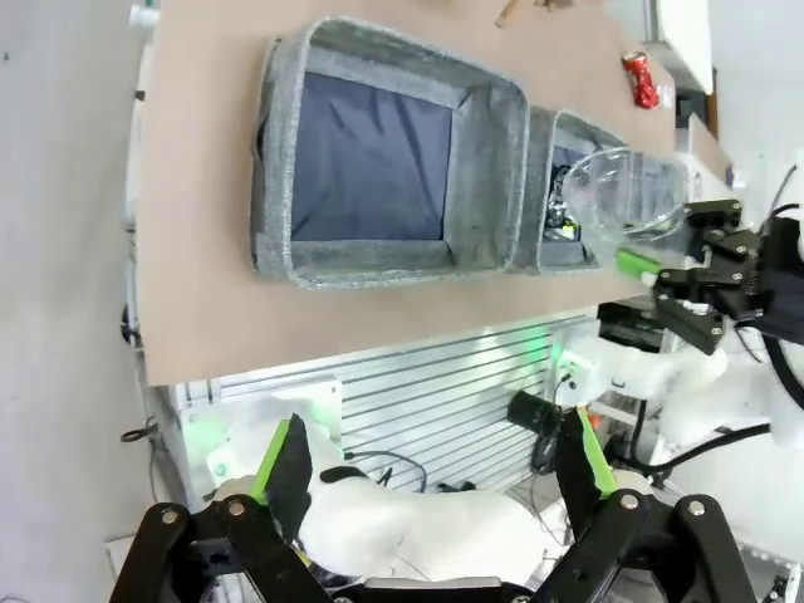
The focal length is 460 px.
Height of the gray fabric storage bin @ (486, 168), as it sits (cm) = 8.5
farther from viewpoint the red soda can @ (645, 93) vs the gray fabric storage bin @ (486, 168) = red soda can
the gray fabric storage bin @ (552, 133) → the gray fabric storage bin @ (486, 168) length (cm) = 9.4
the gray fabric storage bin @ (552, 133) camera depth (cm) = 50.7
